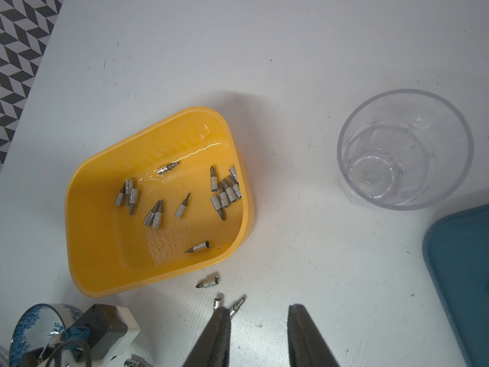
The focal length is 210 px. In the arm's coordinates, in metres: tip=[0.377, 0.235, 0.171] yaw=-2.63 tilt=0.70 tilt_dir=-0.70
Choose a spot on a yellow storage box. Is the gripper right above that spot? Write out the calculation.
Yellow storage box: at (93, 258)
Going straight down, the gripper lands at: (281, 263)
Error right in the picture ≈ -0.248 m
Error up in the picture ≈ -0.002 m
Picture right, in the arm's axes = (cos(yaw), sin(yaw)) = (cos(-2.63), sin(-2.63)) = (-0.872, -0.490)
Picture up, in the arm's axes = (-sin(yaw), cos(yaw)) = (0.490, -0.872)
Move = error right × picture right + error up × picture up = -0.248 × (-0.872, -0.490) + (-0.002) × (0.490, -0.872) = (0.215, 0.123) m
Goal = tip + move = (0.377, 0.235) + (0.215, 0.123) = (0.592, 0.358) m
Length of the move = √(0.215² + 0.123²) = 0.248 m
Lined up (within 0.02 m)? 0.248 ≥ 0.02, so no
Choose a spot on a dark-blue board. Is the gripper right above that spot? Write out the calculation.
Dark-blue board: at (480, 274)
Going straight down, the gripper lands at: (281, 263)
Error right in the picture ≈ 0.181 m
Error up in the picture ≈ 0.000 m
Picture right, in the arm's axes = (cos(yaw), sin(yaw)) = (cos(-2.63), sin(-2.63)) = (-0.872, -0.490)
Picture up, in the arm's axes = (-sin(yaw), cos(yaw)) = (0.490, -0.872)
Move = error right × picture right + error up × picture up = 0.181 × (-0.872, -0.490) + 0.000 × (0.490, -0.872) = (-0.158, -0.089) m
Goal = tip + move = (0.377, 0.235) + (-0.158, -0.089) = (0.219, 0.146) m
Length of the move = √((-0.158)² + (-0.089)²) = 0.181 m
Lined up (within 0.02 m)? 0.181 ≥ 0.02, so no
